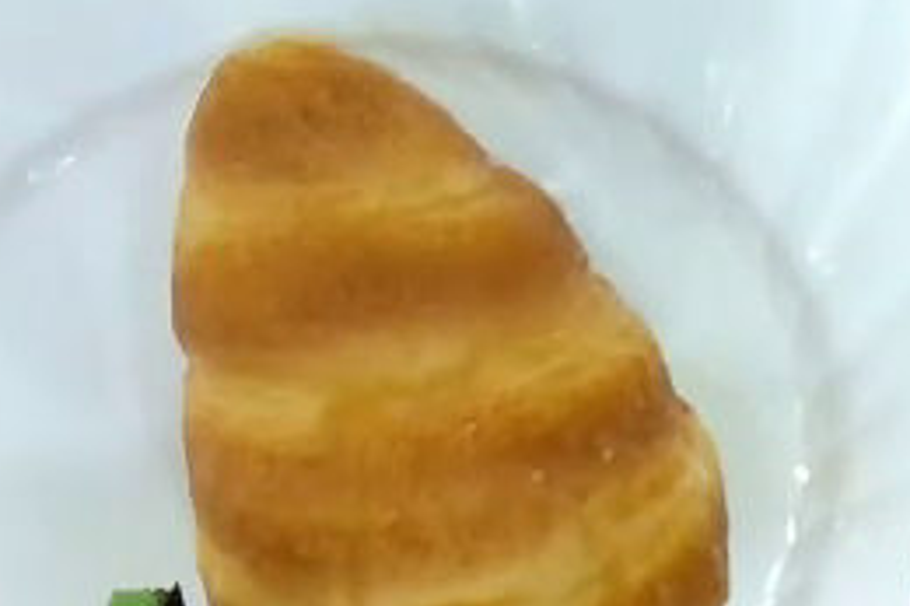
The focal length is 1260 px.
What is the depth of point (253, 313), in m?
0.141
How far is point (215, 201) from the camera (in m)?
0.142
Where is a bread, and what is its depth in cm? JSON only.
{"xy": [442, 446], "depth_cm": 13.9}
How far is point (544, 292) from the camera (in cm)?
14.2
